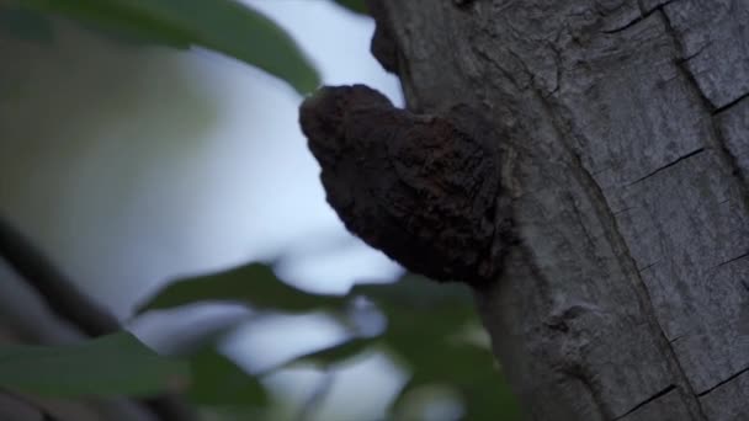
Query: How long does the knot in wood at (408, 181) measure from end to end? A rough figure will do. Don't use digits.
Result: Eight centimetres
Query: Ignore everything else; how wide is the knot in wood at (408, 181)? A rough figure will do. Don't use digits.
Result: Five centimetres
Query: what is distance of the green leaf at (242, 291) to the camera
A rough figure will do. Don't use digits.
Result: Sixty-six centimetres
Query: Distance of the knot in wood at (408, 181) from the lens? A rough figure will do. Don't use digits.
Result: Fifty-five centimetres
